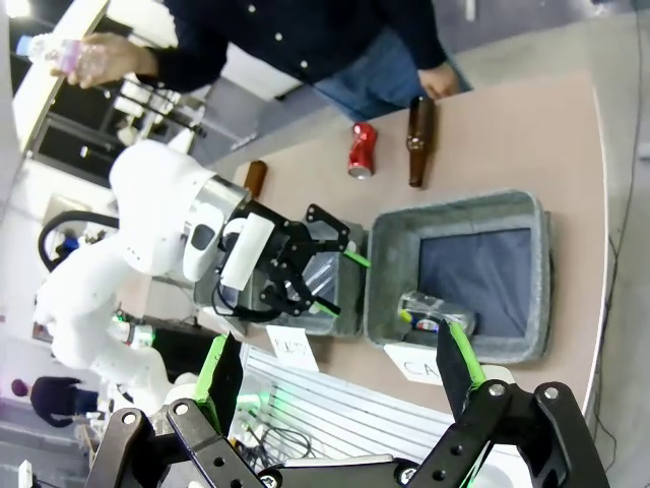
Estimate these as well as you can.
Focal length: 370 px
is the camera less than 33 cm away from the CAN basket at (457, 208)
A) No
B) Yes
A
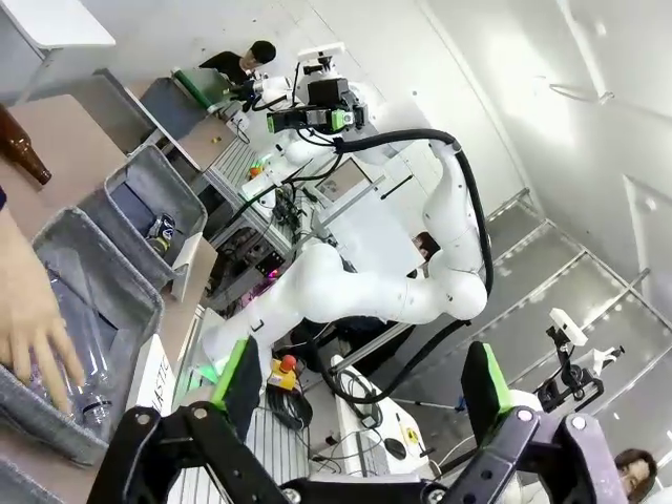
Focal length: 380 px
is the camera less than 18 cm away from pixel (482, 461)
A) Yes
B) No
A
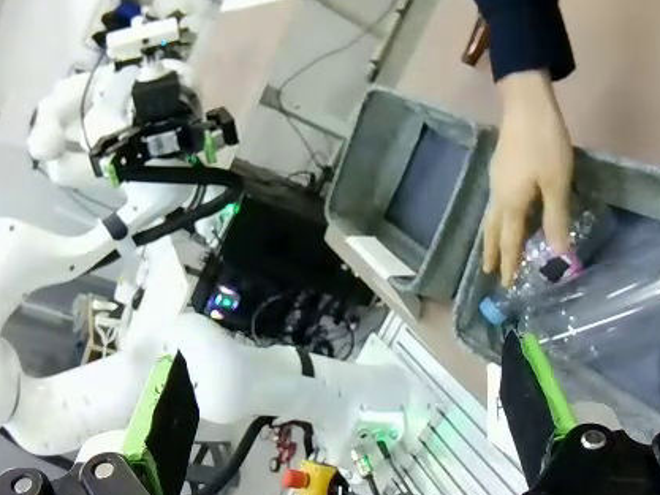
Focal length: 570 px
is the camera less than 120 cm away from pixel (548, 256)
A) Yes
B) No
A
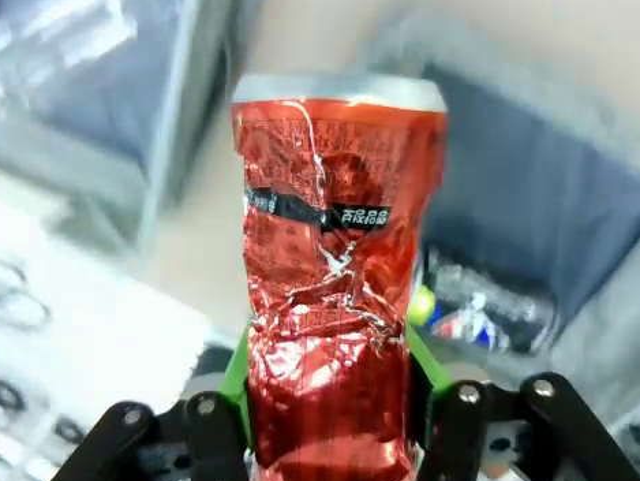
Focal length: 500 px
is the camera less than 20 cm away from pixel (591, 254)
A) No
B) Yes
A
